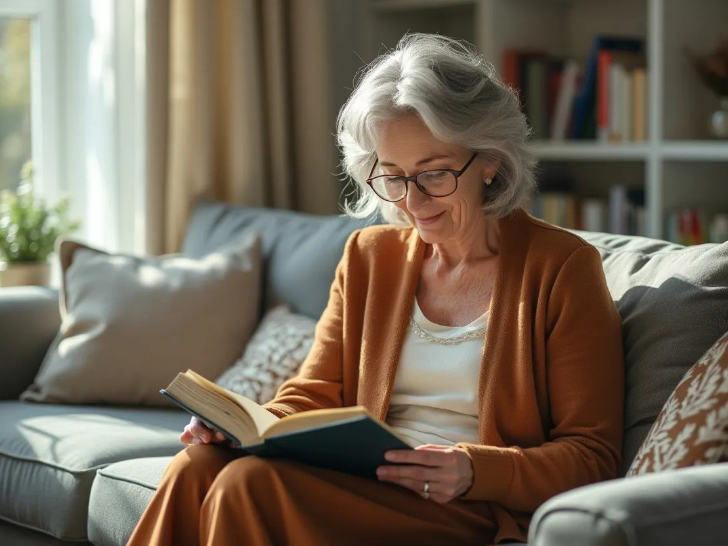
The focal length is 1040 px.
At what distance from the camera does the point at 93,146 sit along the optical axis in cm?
333

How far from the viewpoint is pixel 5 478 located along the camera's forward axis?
7.13 feet

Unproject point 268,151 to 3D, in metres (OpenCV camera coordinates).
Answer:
(-0.30, -0.39, 3.32)

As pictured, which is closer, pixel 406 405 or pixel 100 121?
pixel 406 405

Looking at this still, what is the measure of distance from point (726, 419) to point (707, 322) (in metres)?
0.33

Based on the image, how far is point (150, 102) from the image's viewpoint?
309 centimetres

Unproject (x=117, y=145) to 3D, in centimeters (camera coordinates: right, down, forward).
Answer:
(-77, -40, 326)

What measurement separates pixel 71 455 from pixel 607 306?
3.68ft

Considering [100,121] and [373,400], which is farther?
[100,121]

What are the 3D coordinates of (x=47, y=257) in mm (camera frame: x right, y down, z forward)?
(-942, -46, 3098)

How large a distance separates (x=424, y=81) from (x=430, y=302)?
39cm

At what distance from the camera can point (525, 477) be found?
1.51 metres

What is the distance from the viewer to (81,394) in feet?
8.16

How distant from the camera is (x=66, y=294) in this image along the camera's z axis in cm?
264

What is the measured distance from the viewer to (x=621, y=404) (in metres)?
1.62

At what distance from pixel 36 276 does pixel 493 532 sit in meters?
1.86

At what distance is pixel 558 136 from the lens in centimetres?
330

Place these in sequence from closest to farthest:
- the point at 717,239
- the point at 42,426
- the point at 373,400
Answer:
the point at 373,400 → the point at 42,426 → the point at 717,239

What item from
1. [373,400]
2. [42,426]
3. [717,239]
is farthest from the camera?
[717,239]

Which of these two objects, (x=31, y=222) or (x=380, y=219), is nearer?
(x=380, y=219)

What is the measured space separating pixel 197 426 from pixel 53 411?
36.0 inches

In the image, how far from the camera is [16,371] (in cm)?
260

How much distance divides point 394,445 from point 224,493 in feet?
0.83
